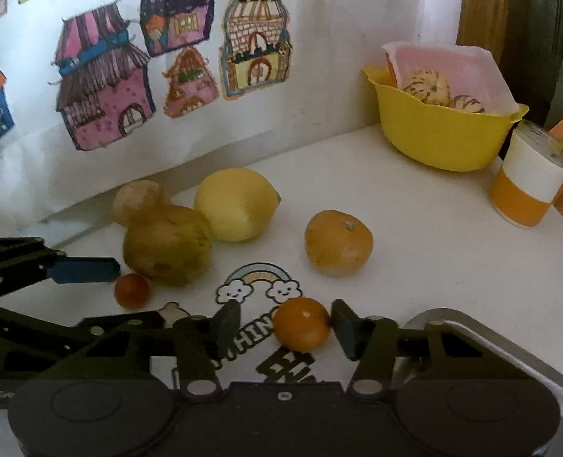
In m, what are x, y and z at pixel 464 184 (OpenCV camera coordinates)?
(0.222, -0.055, 0.290)

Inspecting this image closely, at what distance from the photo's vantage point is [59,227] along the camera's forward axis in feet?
0.662

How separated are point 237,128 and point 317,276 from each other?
162 millimetres

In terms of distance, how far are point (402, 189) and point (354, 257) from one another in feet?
0.470

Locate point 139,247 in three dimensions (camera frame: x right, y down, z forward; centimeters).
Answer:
(-8.8, 1.1, 16.0)

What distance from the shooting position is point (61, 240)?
0.684 ft

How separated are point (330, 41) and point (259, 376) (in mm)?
331

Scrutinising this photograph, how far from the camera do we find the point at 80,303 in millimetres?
170

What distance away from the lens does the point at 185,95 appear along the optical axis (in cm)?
20.4

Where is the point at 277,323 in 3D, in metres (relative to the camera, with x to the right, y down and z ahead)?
(-0.003, 0.054, 0.156)

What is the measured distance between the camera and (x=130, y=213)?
191 millimetres

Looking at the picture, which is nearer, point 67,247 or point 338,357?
point 338,357

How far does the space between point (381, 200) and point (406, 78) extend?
13.9 cm

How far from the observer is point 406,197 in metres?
0.268

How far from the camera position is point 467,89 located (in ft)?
0.796

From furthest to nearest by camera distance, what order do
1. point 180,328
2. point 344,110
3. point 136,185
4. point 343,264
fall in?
point 344,110
point 136,185
point 343,264
point 180,328

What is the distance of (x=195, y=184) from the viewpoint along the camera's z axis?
27.4cm

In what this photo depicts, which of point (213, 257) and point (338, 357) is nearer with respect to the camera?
point (338, 357)

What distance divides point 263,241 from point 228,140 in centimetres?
11.1

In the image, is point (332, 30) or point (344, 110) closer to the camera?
point (332, 30)

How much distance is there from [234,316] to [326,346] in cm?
7.4

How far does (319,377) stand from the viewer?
145 mm

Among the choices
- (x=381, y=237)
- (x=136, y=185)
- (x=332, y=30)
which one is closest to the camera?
(x=136, y=185)
